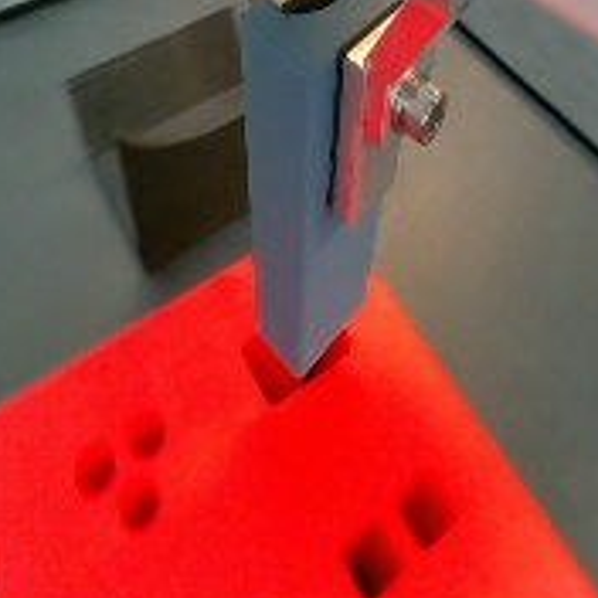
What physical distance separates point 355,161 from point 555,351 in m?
0.204

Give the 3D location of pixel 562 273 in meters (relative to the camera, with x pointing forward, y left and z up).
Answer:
(0.313, -0.155, 0.011)

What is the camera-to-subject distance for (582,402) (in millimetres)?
275

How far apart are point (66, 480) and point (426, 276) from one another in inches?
8.03

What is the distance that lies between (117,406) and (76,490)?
0.027 m

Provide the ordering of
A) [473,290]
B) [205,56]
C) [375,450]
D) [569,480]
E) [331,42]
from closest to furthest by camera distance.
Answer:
[331,42], [375,450], [569,480], [473,290], [205,56]

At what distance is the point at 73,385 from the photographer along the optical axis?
0.689 feet

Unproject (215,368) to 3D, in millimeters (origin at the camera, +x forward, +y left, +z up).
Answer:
(217, 34, -21)

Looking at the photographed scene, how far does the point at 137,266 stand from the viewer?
0.301m

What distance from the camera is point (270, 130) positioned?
0.135 metres

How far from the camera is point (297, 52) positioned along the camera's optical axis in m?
0.117

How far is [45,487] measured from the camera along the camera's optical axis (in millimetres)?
191

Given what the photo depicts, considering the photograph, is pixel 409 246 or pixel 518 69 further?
pixel 518 69

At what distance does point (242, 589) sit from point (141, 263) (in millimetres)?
167

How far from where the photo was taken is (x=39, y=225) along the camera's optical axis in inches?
12.25

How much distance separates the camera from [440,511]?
0.203m

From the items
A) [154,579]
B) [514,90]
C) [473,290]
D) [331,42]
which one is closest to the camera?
[331,42]

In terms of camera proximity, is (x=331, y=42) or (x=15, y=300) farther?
(x=15, y=300)

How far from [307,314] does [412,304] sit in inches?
5.55

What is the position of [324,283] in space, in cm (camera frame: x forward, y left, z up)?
(17.0, -0.8, 0.4)

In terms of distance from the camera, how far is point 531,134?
0.369m

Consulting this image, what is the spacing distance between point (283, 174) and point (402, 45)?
4.3cm

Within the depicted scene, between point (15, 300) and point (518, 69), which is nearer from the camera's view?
point (15, 300)
